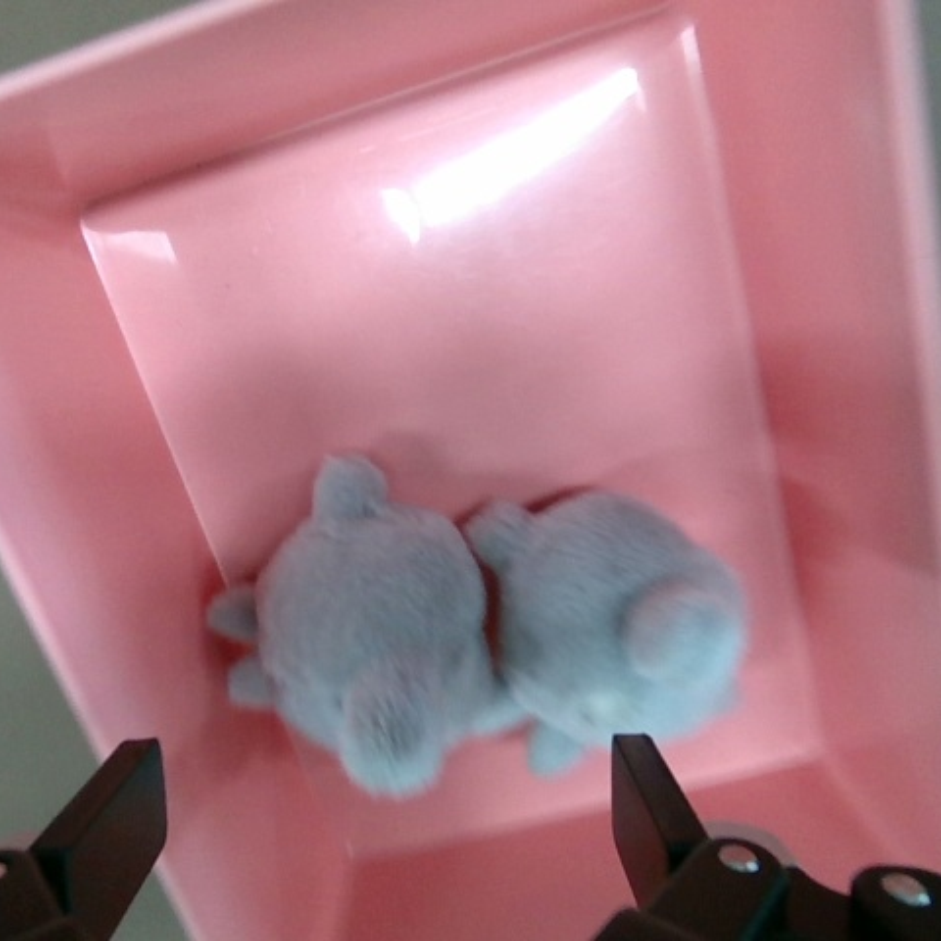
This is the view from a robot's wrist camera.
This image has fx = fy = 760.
the pink bin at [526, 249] target offset from the gripper tips = Right: 0.04 metres, up: 0.12 metres and forward: 0.11 metres.
the plush toy at [622, 616] alignment move from the gripper axis = Right: 0.07 metres and up: 0.01 metres.
viewer distance to the plush toy at [622, 616] = 0.23 metres.
